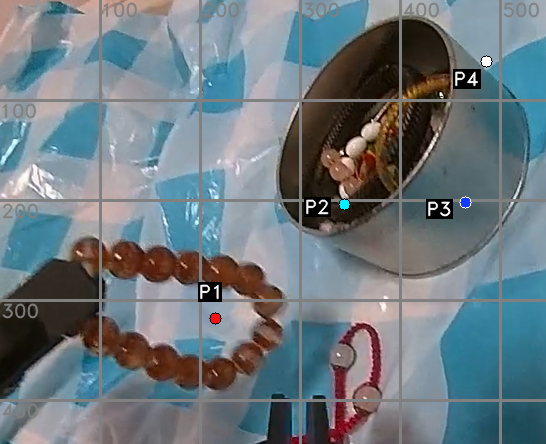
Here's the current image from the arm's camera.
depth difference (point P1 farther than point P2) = 10.5 centimetres
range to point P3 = 16.1 centimetres
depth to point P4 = 20.0 centimetres
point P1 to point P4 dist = 21.3 centimetres
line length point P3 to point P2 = 5.2 centimetres
